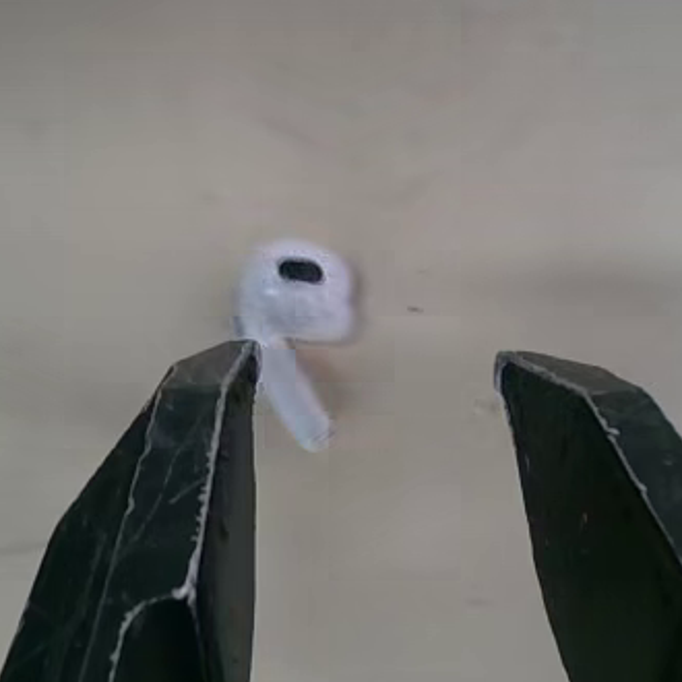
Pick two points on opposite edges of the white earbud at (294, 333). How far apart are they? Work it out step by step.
Physical size ~ 2.6 cm
Edges: (288, 429), (300, 241)
Size in pixels = sqrt((300 - 288)**2 + (429 - 241)**2) = 188 px
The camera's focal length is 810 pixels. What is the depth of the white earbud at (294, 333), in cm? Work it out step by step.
Depth = focal length * physical size / size in pixels = 810 * 2.6 / 188 = 11.2 cm
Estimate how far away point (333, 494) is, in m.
0.106
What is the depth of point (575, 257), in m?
0.113
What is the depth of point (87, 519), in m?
0.065
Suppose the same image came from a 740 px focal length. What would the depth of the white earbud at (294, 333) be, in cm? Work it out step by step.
Depth = focal length * physical size / size in pixels = 740 * 2.6 / 188 = 10.2 cm
